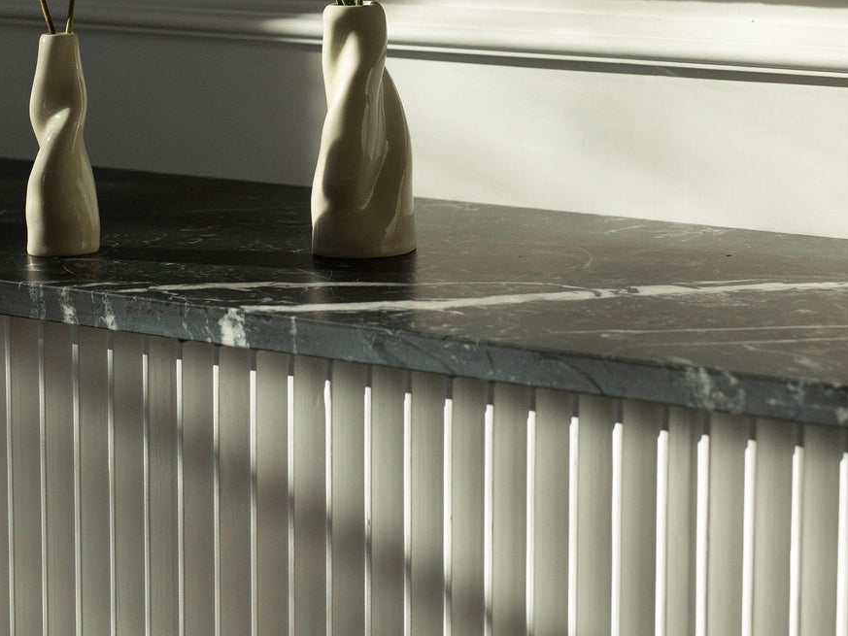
The cream ceramic vase at (361, 143) appears at a camera distance of 1.95 m.
The photo places the surface at (79, 350) at a depth of 1.89 m.
distance from the surface at (646, 387) to the cream ceramic vase at (361, 143) is roughly 0.34 m
The photo places the surface at (741, 504) at a depth of 1.70 m.
